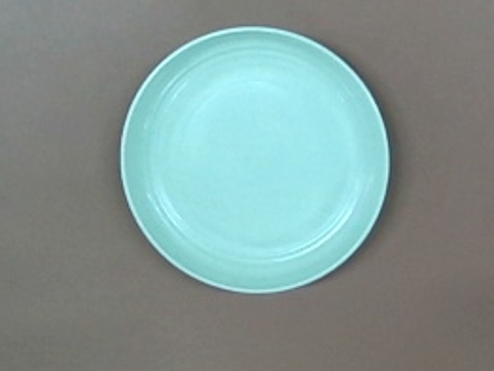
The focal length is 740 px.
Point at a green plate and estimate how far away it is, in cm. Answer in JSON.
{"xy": [254, 135], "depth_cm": 55.7}
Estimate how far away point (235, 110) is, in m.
0.554
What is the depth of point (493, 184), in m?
0.567
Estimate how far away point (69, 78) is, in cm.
55.8
